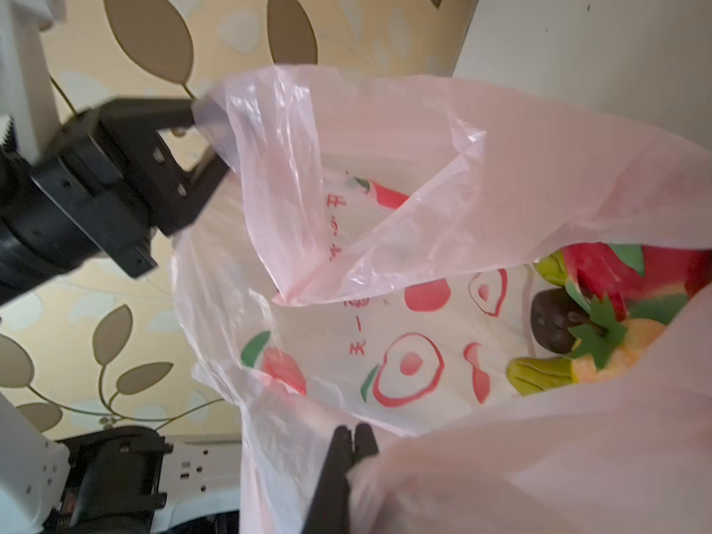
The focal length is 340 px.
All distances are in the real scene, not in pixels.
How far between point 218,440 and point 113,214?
32.6cm

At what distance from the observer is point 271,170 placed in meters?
0.18

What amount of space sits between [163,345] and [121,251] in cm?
54.7

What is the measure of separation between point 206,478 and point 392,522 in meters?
0.38

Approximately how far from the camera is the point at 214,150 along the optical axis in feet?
0.65

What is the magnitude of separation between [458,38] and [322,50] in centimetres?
28.1

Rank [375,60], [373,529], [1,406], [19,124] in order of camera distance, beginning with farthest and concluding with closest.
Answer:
[375,60] → [1,406] → [19,124] → [373,529]

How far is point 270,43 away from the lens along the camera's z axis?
531 millimetres

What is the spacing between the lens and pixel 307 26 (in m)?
0.54

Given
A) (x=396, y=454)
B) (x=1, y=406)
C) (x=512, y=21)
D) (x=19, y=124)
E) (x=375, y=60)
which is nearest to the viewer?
(x=396, y=454)

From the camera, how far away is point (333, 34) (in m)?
0.56

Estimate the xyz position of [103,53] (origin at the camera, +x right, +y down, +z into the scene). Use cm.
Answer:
(-35.9, -28.4, 45.8)

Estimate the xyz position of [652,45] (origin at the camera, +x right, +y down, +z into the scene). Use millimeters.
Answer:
(293, -207, 328)

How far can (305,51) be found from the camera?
0.56 meters

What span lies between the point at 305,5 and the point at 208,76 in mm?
192

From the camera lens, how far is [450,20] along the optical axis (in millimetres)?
626

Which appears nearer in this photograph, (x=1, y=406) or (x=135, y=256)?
(x=135, y=256)

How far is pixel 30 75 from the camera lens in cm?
15.0

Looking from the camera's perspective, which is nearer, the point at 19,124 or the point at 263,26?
the point at 19,124

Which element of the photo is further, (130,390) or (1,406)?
(130,390)

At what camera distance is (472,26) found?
565 millimetres

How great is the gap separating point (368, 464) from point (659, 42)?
1.496 feet

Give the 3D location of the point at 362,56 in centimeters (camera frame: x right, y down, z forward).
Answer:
(1.2, -35.8, 59.4)
